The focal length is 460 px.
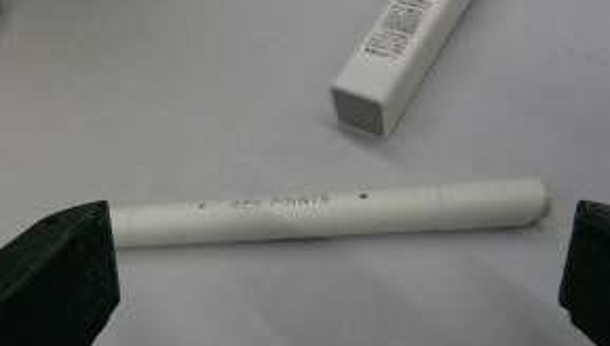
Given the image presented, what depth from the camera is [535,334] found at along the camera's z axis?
0.112 meters

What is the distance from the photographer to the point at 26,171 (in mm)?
172

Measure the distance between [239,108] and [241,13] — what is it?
0.055m

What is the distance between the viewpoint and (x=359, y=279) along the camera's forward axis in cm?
12.7

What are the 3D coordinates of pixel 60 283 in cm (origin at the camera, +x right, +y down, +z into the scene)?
(-3.8, 1.7, 7.0)

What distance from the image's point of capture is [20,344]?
0.061 metres

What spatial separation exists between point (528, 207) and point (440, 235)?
0.024 m

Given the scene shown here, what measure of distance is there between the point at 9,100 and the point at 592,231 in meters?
0.219

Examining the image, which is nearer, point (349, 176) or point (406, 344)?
point (406, 344)

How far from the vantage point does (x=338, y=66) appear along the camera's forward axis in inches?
6.78

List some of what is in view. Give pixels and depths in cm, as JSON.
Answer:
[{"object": "white pen", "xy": [323, 209], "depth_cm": 12.8}, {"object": "white rectangular tube box", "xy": [418, 26], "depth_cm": 14.6}]

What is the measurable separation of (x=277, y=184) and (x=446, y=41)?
0.270 feet

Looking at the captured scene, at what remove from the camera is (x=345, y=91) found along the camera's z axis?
0.461ft

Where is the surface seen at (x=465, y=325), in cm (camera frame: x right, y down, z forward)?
(4.0, 3.9, 11.5)

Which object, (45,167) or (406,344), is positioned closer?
(406,344)

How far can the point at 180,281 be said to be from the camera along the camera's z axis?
0.136m

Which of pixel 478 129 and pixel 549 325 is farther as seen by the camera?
pixel 478 129

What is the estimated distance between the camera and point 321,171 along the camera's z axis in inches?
5.83
